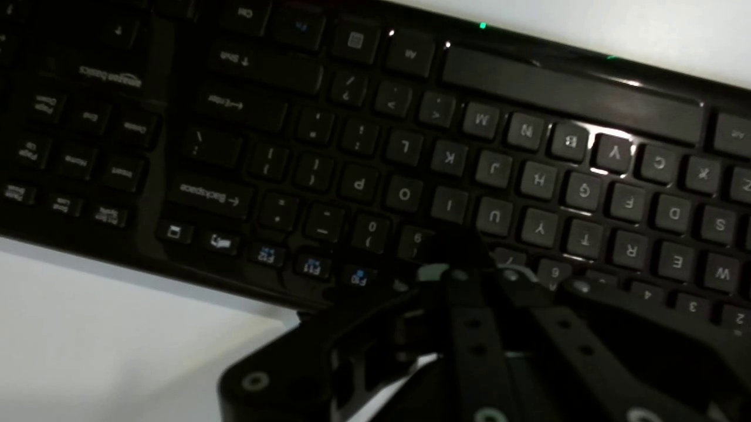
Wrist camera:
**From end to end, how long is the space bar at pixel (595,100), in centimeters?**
11.0 cm.

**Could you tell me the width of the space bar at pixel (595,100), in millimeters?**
16 mm.

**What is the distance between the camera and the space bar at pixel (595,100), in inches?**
7.1 in.

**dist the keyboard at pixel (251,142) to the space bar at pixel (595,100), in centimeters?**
14.4 cm.

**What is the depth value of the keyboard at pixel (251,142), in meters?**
0.178 m.

